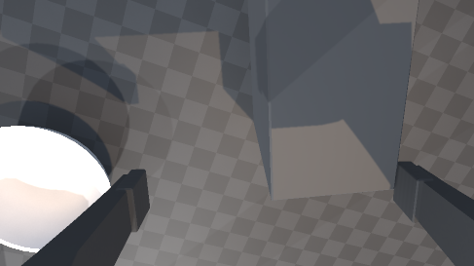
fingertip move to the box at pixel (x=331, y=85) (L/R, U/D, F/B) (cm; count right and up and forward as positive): +2, +4, -1
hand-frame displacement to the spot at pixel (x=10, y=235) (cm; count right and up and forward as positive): -16, -6, +5
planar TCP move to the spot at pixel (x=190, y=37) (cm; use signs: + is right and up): -4, +6
